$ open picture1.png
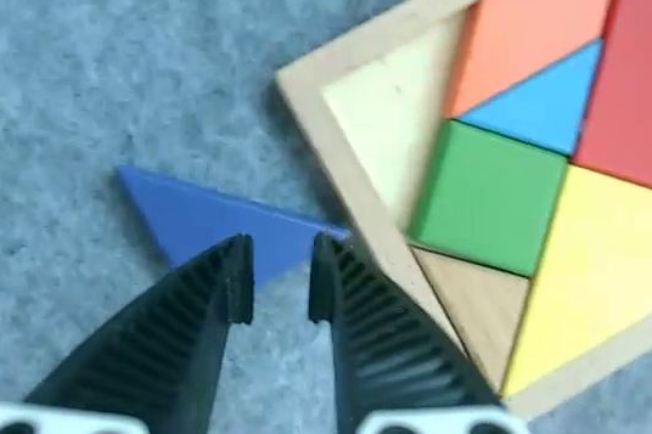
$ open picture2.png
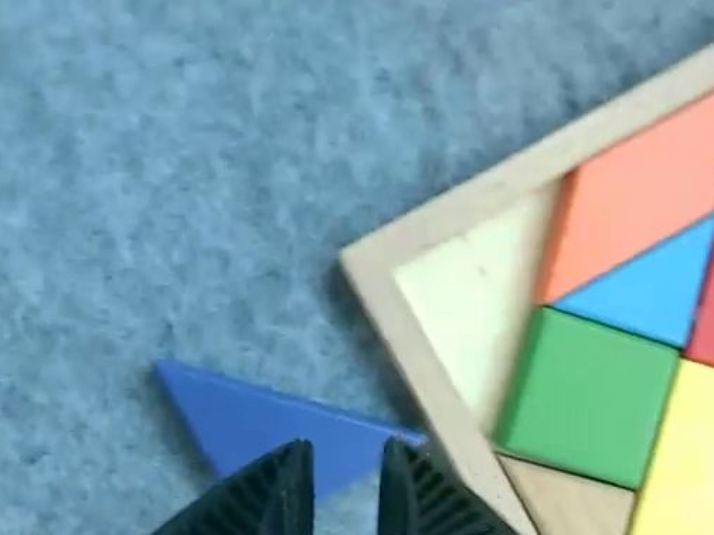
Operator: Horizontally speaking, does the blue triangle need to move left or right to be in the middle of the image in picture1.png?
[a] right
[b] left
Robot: b
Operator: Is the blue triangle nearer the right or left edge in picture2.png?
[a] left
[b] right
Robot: b
